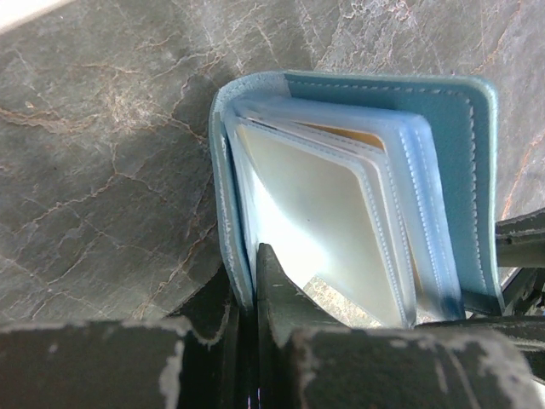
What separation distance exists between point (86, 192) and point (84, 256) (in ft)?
0.07

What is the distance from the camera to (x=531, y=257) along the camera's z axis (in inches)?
5.54

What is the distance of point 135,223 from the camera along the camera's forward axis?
4.88 inches

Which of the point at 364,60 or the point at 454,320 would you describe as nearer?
the point at 454,320

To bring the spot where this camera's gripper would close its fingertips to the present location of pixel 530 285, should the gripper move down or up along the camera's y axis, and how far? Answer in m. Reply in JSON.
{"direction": "down", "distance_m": 0.061}

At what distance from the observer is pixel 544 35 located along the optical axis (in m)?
0.27

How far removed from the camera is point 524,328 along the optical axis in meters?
0.12

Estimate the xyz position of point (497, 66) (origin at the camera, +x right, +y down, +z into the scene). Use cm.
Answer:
(14.5, -8.9, 24.2)

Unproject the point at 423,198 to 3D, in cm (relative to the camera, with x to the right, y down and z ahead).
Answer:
(4.2, -0.2, 10.4)

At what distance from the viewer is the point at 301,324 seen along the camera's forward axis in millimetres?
74

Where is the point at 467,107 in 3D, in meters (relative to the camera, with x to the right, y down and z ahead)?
(0.047, -0.023, 0.090)

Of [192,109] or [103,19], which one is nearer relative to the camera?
[103,19]

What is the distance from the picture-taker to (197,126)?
0.13 metres

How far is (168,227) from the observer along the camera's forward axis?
13.1 cm

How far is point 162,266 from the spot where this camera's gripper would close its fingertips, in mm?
35

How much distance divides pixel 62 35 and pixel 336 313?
180 mm

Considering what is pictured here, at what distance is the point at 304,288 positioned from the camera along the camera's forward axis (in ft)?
0.60

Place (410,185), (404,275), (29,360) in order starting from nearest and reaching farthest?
(29,360)
(410,185)
(404,275)

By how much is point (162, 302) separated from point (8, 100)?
3.28 inches

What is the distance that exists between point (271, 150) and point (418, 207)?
0.05 metres

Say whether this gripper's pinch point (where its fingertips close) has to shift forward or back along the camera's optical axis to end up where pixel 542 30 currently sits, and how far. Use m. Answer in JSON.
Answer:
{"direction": "forward", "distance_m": 0.116}

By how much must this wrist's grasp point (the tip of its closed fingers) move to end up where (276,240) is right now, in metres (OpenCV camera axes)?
(0.010, -0.005, -0.005)

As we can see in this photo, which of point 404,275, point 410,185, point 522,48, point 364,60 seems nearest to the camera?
point 410,185

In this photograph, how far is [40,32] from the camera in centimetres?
9.4

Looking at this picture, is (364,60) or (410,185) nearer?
(410,185)

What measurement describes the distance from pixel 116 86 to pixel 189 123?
0.03 meters
